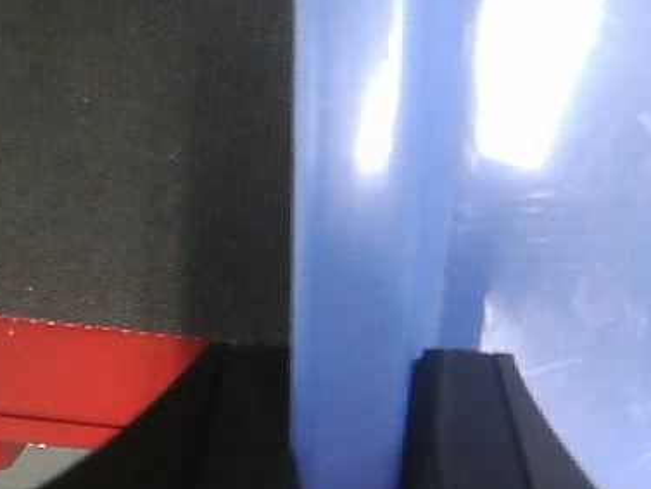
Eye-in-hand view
- Along the viewing direction, how far away is the point at (624,97)?
- 14.5 cm
- Along the viewing direction, how far away is the point at (358,189)?
- 8.7 cm
- Along the viewing direction, how far away is the point at (648,356)?
- 16.0 cm
